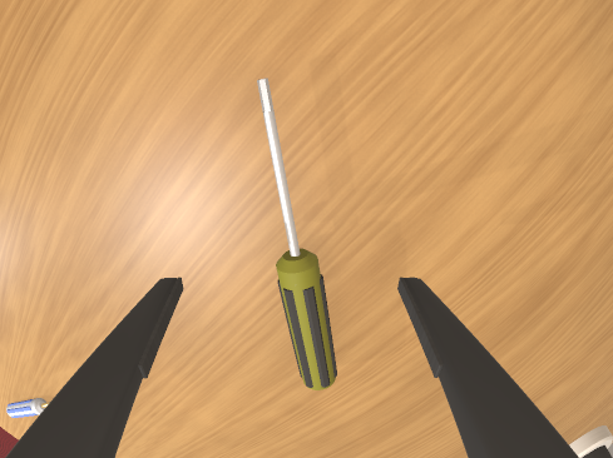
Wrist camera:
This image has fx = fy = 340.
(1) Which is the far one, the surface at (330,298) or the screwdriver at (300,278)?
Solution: surface at (330,298)
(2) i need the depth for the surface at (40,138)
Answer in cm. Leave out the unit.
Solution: 10.3
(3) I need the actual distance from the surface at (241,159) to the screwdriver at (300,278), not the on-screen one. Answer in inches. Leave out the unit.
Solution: 1.7
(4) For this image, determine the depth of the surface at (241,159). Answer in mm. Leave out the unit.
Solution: 111
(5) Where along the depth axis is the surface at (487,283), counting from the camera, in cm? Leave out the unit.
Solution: 13.6
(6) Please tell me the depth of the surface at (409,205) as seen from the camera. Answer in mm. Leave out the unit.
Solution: 120
